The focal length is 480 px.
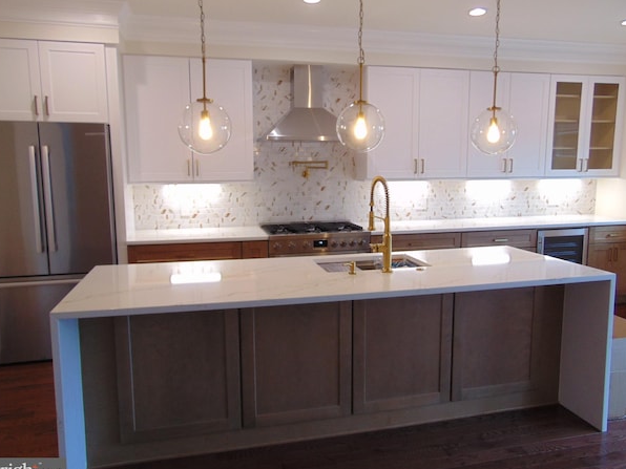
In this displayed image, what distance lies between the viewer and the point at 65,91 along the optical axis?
367 centimetres

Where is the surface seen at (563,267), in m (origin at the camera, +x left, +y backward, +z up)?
(-1.43, -2.72, -0.19)

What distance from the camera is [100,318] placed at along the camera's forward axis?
7.62 ft

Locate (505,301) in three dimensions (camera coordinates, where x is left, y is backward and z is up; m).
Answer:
(-1.13, -2.79, -0.39)

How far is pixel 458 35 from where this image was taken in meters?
4.45

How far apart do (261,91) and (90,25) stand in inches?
60.2

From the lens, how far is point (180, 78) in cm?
408

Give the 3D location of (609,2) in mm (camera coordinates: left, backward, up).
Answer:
(-2246, -3591, 1757)

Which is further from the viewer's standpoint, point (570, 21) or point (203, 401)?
point (570, 21)

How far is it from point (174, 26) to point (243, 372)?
9.81 ft

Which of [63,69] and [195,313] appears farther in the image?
[63,69]

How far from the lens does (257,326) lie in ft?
8.10

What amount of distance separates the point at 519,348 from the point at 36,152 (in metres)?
3.58

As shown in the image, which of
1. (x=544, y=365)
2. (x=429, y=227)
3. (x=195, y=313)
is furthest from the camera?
(x=429, y=227)

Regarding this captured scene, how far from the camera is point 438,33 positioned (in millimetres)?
4383

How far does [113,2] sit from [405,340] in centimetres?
316

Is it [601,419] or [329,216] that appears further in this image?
[329,216]

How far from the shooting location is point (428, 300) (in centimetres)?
267

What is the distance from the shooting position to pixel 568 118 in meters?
4.99

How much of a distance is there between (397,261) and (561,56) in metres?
3.39

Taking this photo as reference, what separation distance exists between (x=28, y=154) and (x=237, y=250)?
170 cm

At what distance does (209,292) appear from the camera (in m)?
2.23

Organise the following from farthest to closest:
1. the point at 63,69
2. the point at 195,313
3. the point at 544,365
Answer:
the point at 63,69 → the point at 544,365 → the point at 195,313
